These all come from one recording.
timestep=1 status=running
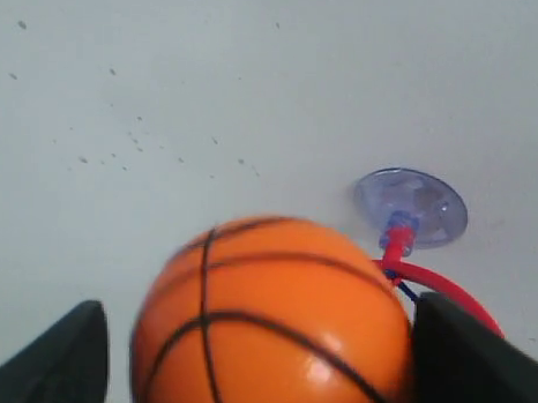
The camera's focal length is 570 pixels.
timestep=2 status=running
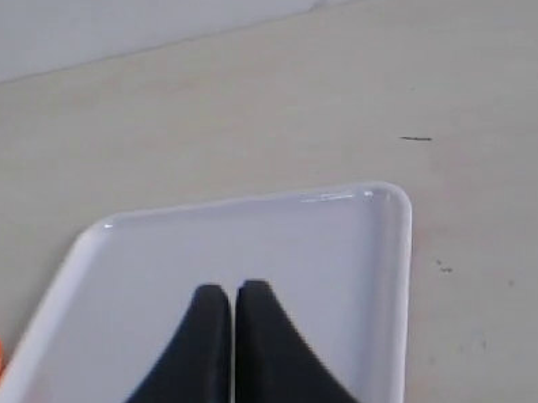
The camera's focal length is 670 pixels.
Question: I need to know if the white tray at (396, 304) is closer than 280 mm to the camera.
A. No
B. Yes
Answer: A

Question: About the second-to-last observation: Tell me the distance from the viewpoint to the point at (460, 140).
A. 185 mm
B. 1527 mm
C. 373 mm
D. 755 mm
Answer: A

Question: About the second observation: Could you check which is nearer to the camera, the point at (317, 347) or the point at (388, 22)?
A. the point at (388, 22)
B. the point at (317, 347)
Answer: B

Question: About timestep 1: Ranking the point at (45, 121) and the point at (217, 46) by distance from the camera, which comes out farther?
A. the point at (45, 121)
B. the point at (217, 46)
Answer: A

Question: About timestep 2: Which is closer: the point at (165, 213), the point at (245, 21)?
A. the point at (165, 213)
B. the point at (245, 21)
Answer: A

